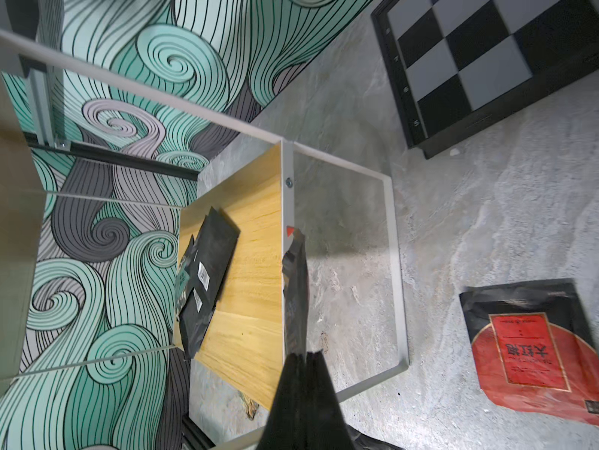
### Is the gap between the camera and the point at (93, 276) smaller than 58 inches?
Yes.

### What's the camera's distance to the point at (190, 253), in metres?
0.341 metres.

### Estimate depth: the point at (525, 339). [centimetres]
20.0 centimetres.

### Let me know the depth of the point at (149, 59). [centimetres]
46.7 centimetres.

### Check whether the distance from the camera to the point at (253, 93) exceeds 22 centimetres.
Yes.

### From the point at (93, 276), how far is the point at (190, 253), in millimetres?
569 millimetres.

